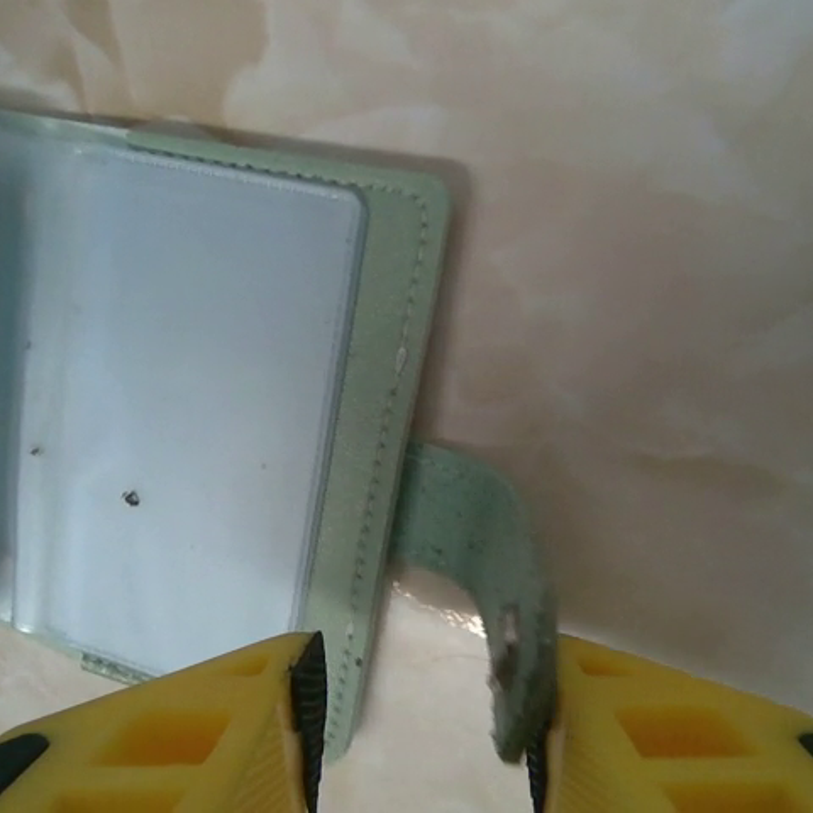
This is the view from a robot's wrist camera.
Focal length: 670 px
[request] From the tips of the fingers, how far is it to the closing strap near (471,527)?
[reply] around 2.5 centimeters
